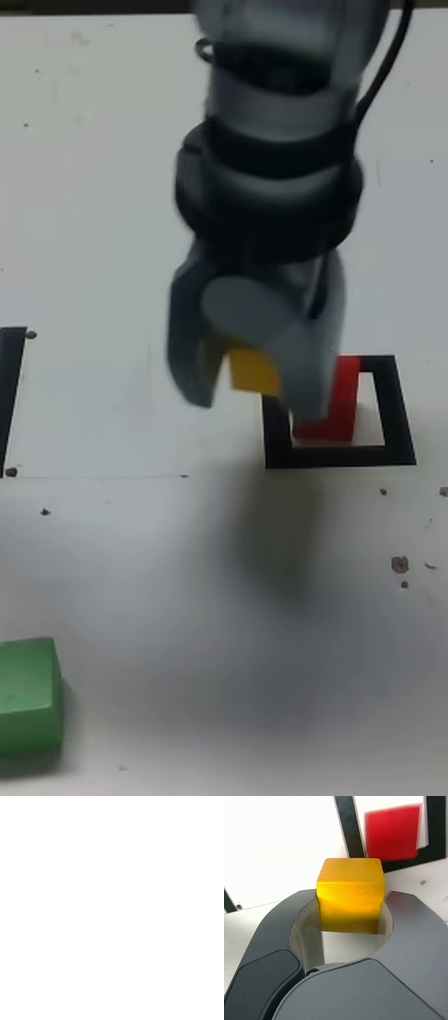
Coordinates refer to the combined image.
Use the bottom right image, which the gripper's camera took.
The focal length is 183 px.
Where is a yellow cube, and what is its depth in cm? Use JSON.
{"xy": [351, 893], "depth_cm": 10.5}
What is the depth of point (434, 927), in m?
0.074
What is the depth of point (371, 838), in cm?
15.6
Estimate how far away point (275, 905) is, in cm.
24.8
